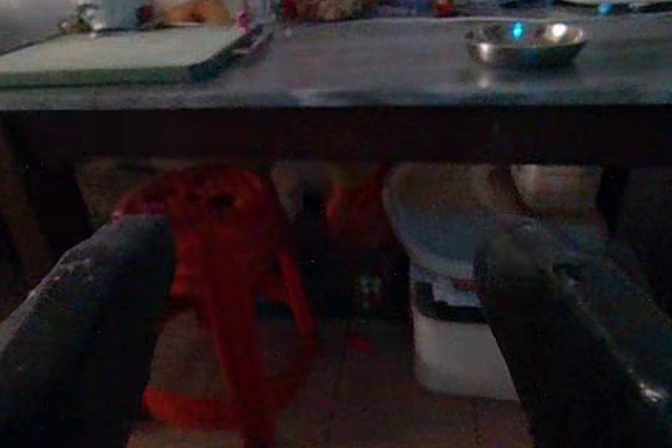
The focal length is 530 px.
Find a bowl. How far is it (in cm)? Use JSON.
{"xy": [519, 45], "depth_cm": 54.5}
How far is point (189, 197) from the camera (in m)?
0.877
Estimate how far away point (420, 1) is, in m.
0.908
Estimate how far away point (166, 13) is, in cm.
85.4
